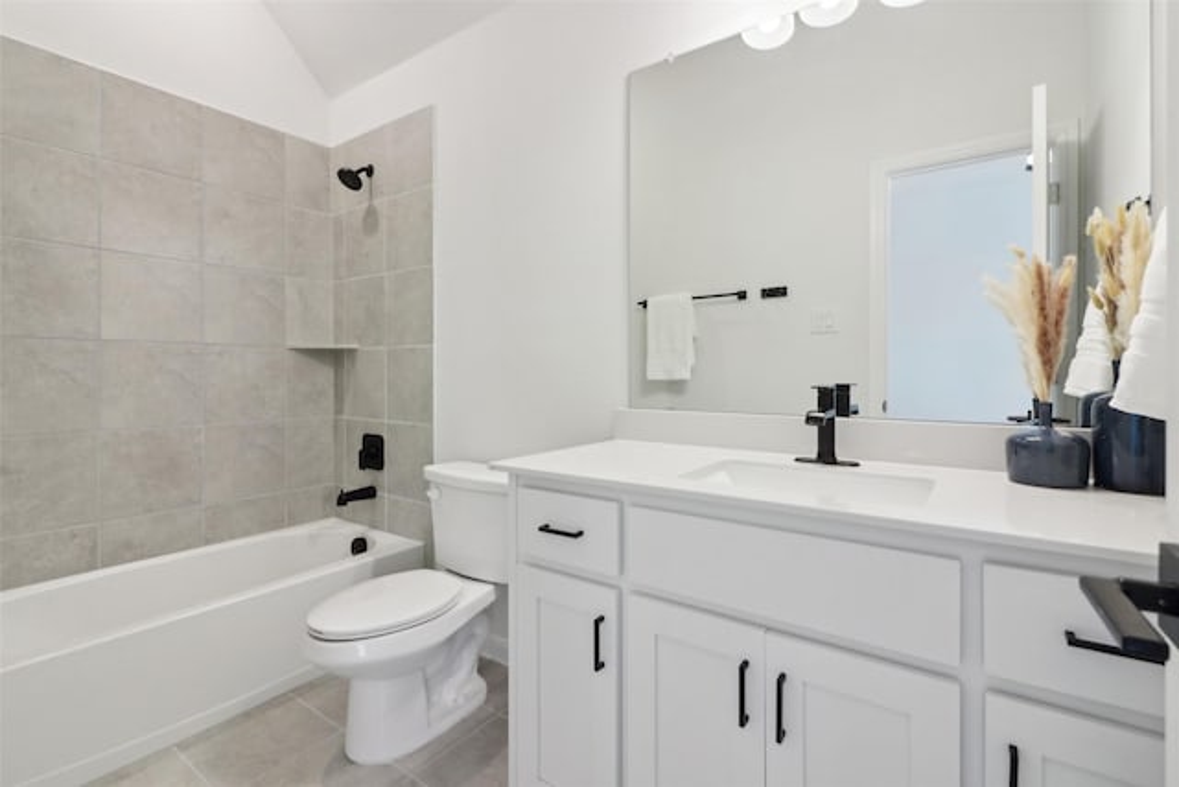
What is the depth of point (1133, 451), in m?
0.937
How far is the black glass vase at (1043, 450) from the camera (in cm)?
99.1
